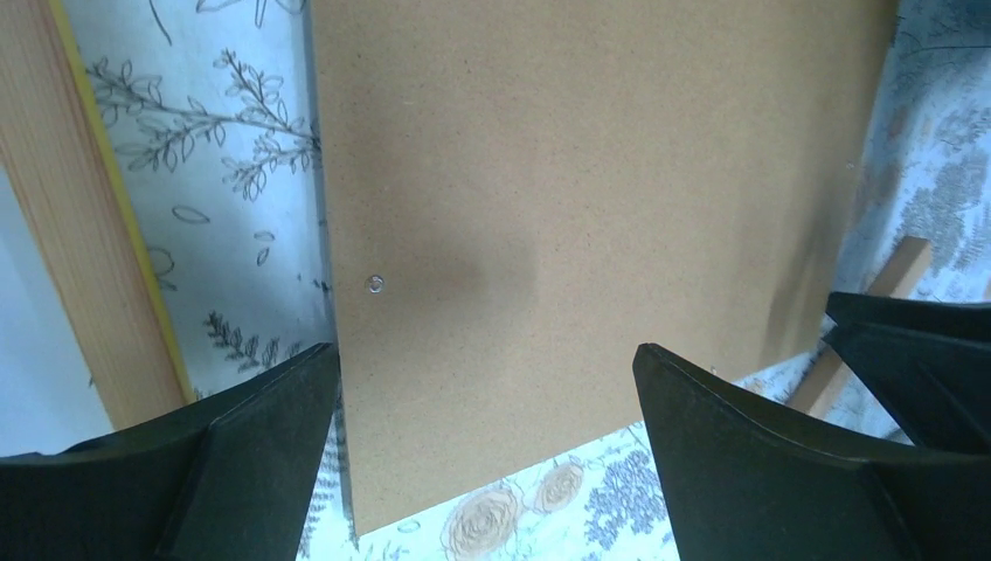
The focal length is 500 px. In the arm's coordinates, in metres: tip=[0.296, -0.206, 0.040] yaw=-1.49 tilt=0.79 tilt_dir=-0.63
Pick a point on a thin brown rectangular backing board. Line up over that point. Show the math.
Thin brown rectangular backing board: at (593, 152)
Where the gripper would land: (453, 324)
Error right in the image ≈ 0.058 m
Error up in the image ≈ 0.055 m
Image right, in the arm's axes = (cos(yaw), sin(yaw)) = (cos(-1.49), sin(-1.49)) = (0.081, -0.997)
Image up, in the arm's axes = (-sin(yaw), cos(yaw)) = (0.997, 0.081)
Move = error right × image right + error up × image up = 0.058 × (0.081, -0.997) + 0.055 × (0.997, 0.081) = (0.060, -0.053) m
Goal = tip + move = (0.296, -0.206) + (0.060, -0.053) = (0.356, -0.259) m
Distance to move = √(0.060² + (-0.053)²) = 0.080 m
Lined up to begin with (within 0.02 m)? 0.080 ≥ 0.02, so no
